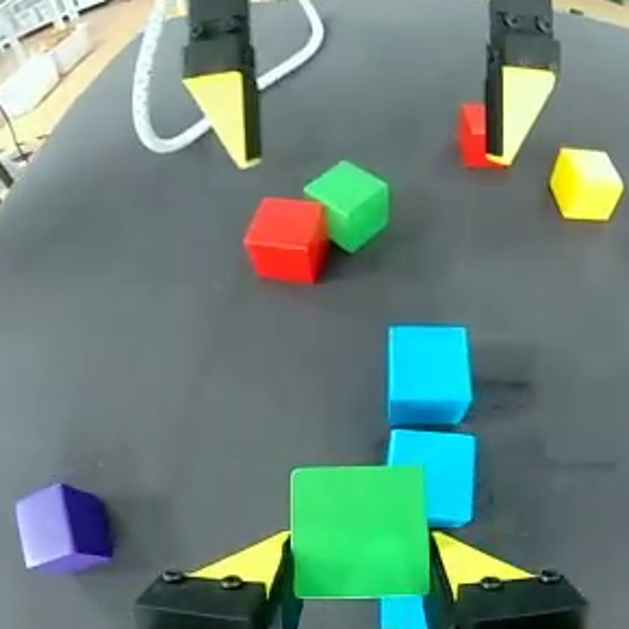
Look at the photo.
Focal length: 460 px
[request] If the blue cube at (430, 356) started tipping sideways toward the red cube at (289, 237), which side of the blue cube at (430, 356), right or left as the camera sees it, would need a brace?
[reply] left
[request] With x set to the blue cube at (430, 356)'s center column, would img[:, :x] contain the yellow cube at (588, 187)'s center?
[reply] no
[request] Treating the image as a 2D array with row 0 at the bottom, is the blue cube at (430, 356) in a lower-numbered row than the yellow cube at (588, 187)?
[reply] yes
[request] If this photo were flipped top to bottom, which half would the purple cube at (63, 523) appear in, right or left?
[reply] left
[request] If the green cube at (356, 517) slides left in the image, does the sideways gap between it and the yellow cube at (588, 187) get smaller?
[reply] no
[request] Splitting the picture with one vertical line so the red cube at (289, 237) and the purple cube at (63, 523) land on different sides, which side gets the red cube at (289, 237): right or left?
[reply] right
